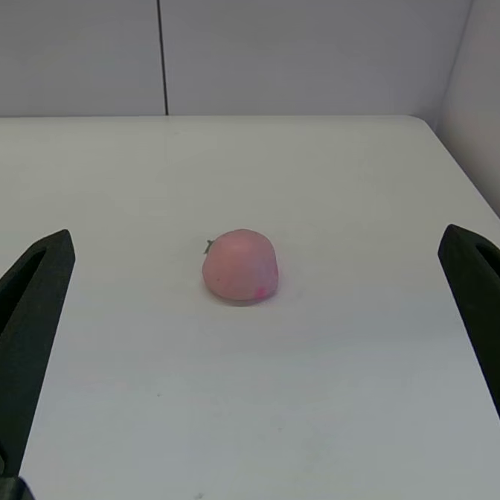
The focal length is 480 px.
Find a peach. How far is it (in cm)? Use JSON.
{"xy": [240, 265], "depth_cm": 38.2}
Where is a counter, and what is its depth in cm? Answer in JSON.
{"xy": [181, 409], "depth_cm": 32.8}
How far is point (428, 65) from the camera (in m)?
0.669
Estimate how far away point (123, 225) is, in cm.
50.4
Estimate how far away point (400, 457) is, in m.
0.298
